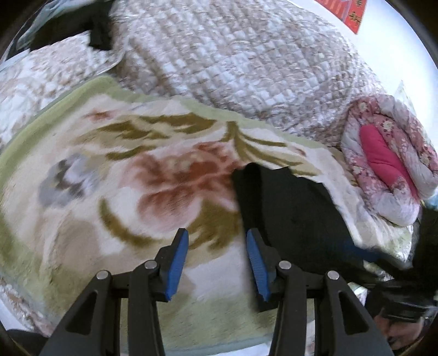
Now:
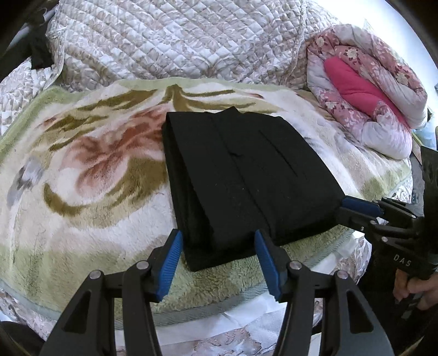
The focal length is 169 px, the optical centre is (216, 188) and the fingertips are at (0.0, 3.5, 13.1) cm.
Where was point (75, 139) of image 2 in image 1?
[137, 154]
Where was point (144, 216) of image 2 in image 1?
[223, 264]
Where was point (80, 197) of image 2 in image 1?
[146, 227]
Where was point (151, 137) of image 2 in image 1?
[223, 183]
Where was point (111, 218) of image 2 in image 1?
[191, 260]
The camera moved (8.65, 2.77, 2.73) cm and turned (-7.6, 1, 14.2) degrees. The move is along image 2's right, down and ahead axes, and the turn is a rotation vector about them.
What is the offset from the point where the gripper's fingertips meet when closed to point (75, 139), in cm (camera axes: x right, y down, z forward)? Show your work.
Same point in image 1: (137, 154)
Lens distortion: too large to triangulate
Depth by eye: about 18.1 cm
Right of the camera: about -21.4 cm
Down from the camera: about -7.4 cm
From the fingertips = (right, down, depth) - fingertips = (-21.4, -7.4, 18.1) - (0.0, 3.5, 13.1) = (-21.4, -10.9, 5.0) cm
Is that point where the fingertips would close? no
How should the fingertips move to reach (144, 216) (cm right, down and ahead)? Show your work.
Same point in image 1: (223, 264)
Lens distortion: too large to triangulate
Depth by eye: about 14.2 cm
Right of the camera: about -6.6 cm
Down from the camera: about 2.6 cm
From the fingertips = (right, down, depth) - fingertips = (-6.6, 2.6, 14.2) - (0.0, 3.5, 13.1) = (-6.6, -0.9, 1.1) cm
Is that point where the fingertips would close? no
